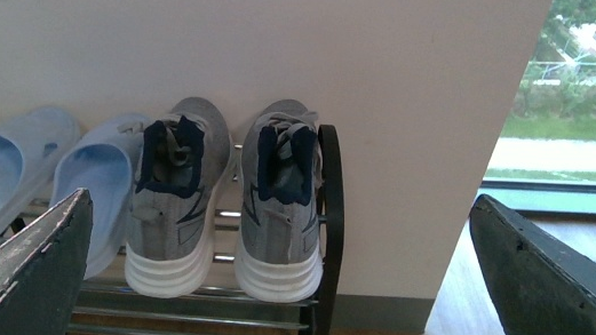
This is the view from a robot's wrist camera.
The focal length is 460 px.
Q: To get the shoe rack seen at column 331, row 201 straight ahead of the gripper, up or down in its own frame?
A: down
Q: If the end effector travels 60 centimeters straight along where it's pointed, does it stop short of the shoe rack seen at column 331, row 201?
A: no
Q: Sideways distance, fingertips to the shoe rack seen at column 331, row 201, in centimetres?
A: 7.5 centimeters to the right
